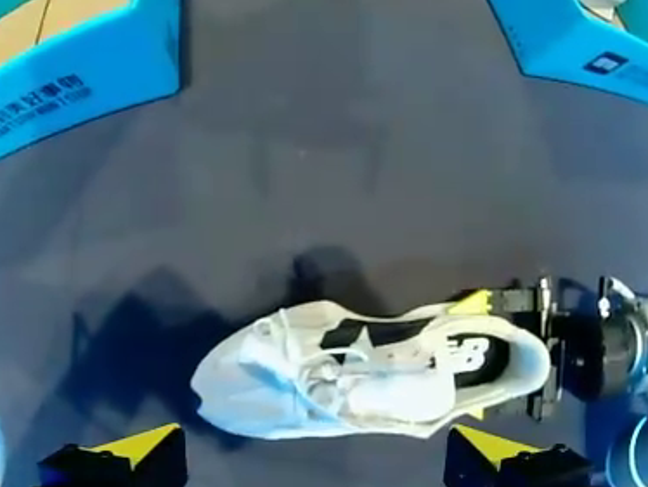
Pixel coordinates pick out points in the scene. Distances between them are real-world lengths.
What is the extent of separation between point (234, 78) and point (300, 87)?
69 mm

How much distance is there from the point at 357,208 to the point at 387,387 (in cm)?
17.3

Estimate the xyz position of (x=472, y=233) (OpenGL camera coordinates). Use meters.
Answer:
(0.151, 0.014, -0.355)

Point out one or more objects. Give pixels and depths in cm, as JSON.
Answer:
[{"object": "blue shoebox", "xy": [61, 94], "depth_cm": 26.7}, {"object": "dark table", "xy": [321, 163], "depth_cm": 34.8}, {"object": "white sneaker", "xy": [356, 371], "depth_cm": 24.0}]

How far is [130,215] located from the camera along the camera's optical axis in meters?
0.326

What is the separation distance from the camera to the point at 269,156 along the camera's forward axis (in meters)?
0.344

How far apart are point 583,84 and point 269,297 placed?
512 millimetres

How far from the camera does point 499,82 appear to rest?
1.250 feet

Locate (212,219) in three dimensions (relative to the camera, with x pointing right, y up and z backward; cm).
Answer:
(-10.4, 2.4, -33.3)

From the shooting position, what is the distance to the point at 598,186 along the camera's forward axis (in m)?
0.381

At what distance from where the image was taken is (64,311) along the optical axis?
0.309 meters

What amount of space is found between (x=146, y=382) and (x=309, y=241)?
0.692ft

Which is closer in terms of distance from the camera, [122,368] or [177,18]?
[122,368]

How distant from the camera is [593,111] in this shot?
39.6cm

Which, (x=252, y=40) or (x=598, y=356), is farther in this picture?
(x=252, y=40)

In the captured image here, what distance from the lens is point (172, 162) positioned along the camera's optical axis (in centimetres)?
33.6

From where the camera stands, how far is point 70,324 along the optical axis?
30.8 cm
